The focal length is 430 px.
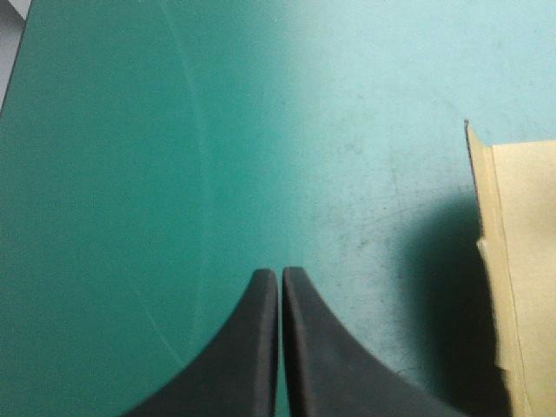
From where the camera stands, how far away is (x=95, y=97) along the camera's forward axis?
37.4 centimetres

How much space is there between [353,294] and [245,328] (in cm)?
22.6

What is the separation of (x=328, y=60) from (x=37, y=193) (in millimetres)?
262

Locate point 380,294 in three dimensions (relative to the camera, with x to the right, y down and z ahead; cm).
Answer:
(7.3, 7.4, 29.7)

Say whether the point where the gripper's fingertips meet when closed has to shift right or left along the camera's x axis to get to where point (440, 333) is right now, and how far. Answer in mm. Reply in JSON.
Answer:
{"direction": "right", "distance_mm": 107}

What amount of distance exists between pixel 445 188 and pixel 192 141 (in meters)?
0.201

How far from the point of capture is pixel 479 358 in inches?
10.94

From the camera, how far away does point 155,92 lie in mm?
372

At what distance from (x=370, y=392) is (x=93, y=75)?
0.386 metres

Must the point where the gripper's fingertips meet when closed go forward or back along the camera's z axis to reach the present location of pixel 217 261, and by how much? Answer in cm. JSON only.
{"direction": "forward", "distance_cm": 19.3}

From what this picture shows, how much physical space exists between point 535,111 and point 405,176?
117 millimetres

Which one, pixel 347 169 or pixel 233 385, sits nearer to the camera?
pixel 233 385

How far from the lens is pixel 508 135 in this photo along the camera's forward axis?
13.28 inches

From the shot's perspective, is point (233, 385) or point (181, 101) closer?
point (233, 385)

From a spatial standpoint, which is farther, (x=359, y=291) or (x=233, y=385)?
(x=359, y=291)

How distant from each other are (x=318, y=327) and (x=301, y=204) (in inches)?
9.76

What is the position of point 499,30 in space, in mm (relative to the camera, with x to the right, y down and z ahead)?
(190, -133, 368)

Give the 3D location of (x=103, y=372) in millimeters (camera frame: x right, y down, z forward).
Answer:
(-114, 124, 291)

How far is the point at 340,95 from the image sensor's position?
0.358m

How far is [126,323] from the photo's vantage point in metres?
0.301

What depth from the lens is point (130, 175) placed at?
0.343 meters

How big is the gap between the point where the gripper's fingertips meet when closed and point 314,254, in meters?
0.193

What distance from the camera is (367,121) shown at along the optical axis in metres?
0.347

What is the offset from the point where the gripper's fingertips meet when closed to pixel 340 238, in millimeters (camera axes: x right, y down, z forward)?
(47, 6, 194)

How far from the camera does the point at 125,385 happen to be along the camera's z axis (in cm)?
28.7
